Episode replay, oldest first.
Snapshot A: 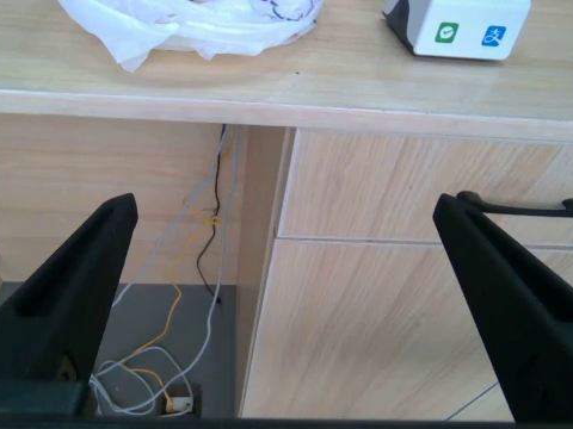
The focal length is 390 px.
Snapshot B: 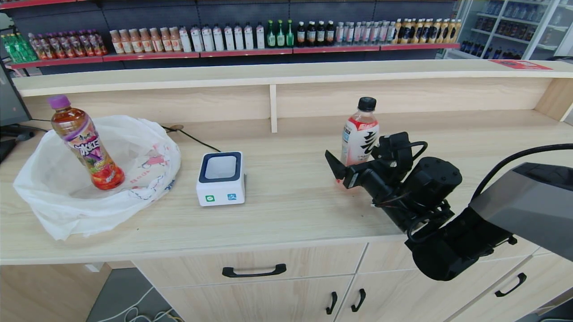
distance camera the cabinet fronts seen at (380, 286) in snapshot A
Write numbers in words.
fifty centimetres
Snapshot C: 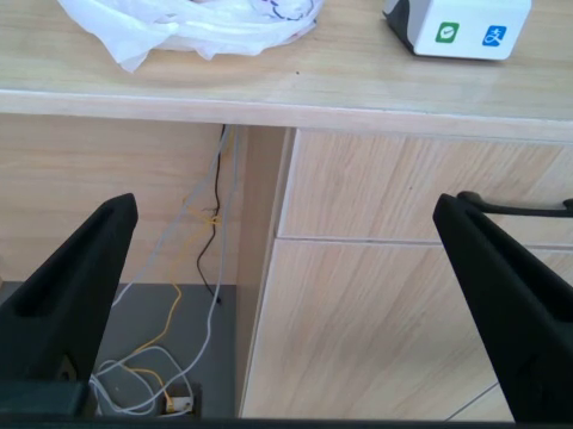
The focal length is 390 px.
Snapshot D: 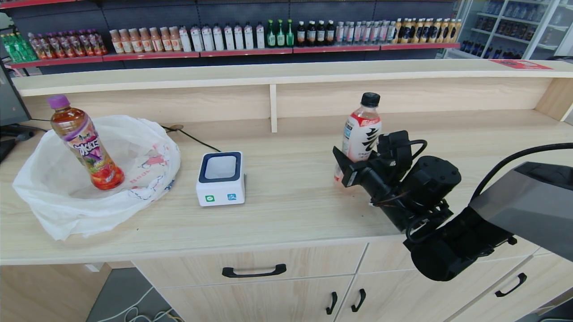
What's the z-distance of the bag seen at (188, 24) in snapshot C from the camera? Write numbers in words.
twenty-seven centimetres
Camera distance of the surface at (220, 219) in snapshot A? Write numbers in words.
one hundred three centimetres
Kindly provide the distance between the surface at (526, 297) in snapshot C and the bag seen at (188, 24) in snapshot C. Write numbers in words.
twenty-seven centimetres
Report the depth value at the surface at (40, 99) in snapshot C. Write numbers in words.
twenty-seven centimetres
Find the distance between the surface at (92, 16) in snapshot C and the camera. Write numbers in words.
twenty-six centimetres
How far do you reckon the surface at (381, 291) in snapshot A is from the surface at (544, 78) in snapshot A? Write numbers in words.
twenty-eight centimetres
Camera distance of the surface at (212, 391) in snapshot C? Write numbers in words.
one hundred three centimetres
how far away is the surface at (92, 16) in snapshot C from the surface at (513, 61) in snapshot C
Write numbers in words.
thirty-seven centimetres
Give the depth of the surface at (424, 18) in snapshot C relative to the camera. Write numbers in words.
thirty-five centimetres
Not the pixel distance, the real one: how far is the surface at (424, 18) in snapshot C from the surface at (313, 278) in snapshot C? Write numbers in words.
twenty-nine centimetres
